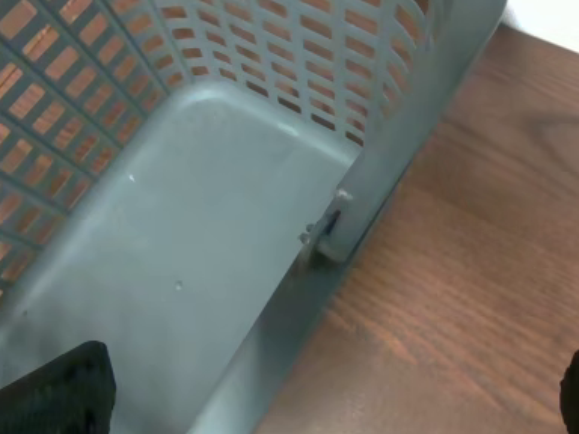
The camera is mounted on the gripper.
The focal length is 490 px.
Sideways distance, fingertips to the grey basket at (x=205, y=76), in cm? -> 13.0 to the left
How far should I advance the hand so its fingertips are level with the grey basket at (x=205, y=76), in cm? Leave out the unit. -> 38.9
